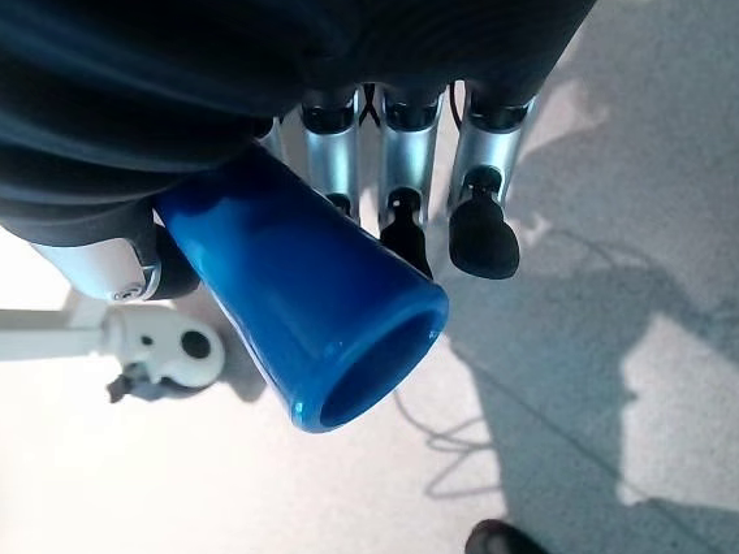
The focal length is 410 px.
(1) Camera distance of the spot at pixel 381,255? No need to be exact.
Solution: 8 cm
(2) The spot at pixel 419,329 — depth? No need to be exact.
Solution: 8 cm
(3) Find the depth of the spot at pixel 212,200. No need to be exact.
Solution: 9 cm
